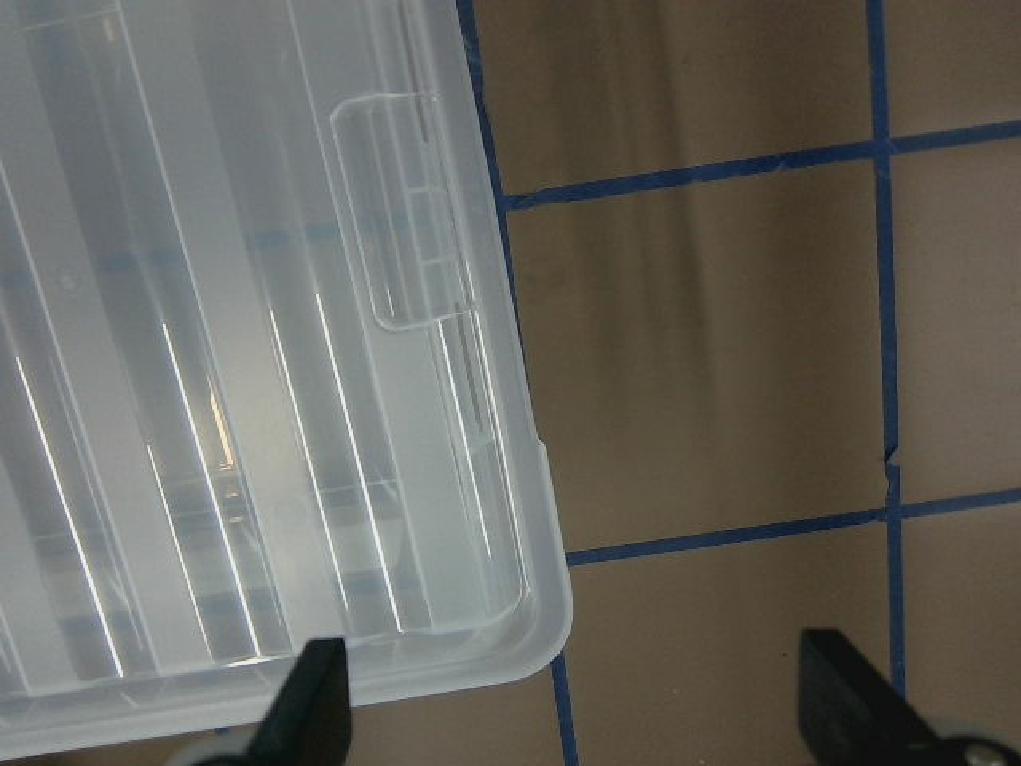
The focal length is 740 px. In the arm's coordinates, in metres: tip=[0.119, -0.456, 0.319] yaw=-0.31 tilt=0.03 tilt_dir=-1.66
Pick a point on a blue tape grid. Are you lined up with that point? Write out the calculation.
Blue tape grid: pixel (881, 147)
Spot straight below the gripper: (541, 474)
Error right in the picture ≈ 0.218 m
Error up in the picture ≈ 0.153 m
Picture right, in the arm's axes = (cos(yaw), sin(yaw)) = (cos(-0.31), sin(-0.31)) = (0.952, -0.305)
Picture up, in the arm's axes = (-sin(yaw), cos(yaw)) = (0.305, 0.952)
Move = error right × picture right + error up × picture up = 0.218 × (0.952, -0.305) + 0.153 × (0.305, 0.952) = (0.254, 0.079) m
New position = tip + move = (0.119, -0.456) + (0.254, 0.079) = (0.373, -0.377) m
Distance to move = √(0.254² + 0.079²) = 0.266 m
Lined up (within 0.02 m)? 0.266 ≥ 0.02, so no
